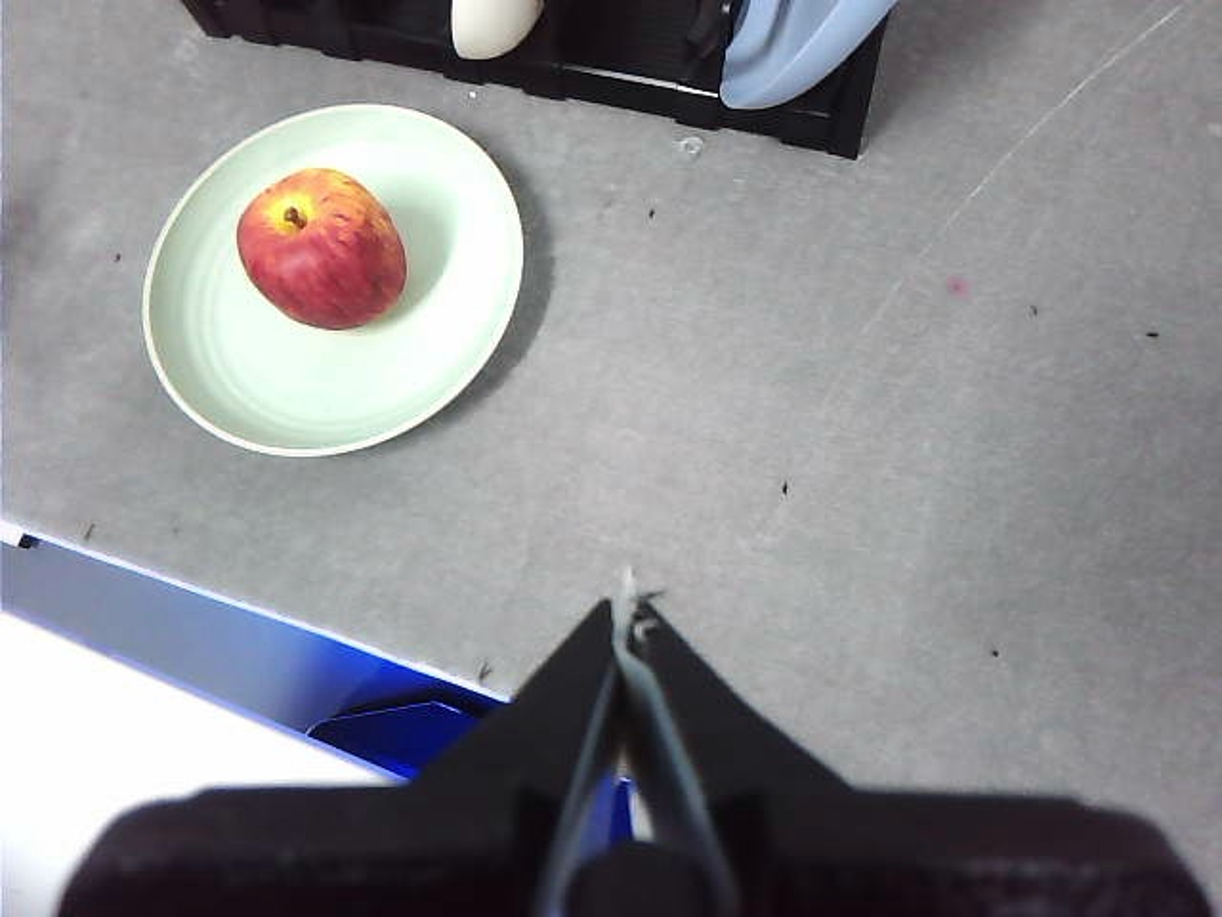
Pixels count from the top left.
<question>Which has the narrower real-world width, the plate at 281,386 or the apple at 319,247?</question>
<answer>apple</answer>
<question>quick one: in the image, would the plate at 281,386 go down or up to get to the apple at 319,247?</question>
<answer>up</answer>
